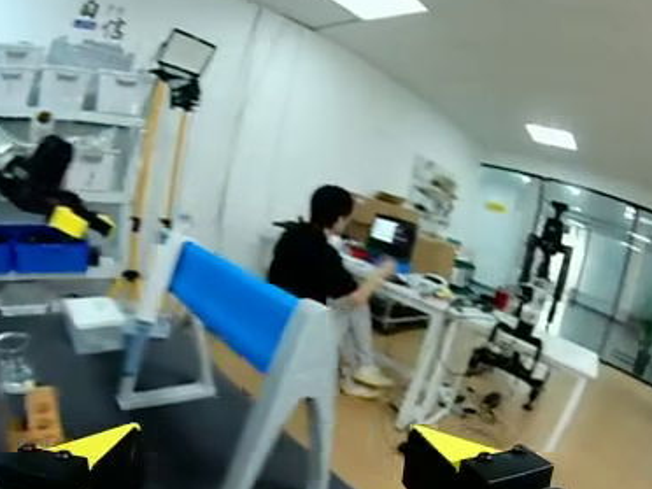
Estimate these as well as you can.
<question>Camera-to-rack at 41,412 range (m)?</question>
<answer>The camera is 0.28 m from the rack at 41,412.</answer>
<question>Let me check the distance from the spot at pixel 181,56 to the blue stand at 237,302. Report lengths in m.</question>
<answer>Approximately 1.71 m.</answer>
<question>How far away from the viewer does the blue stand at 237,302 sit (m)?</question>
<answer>Estimated at 0.34 m.</answer>
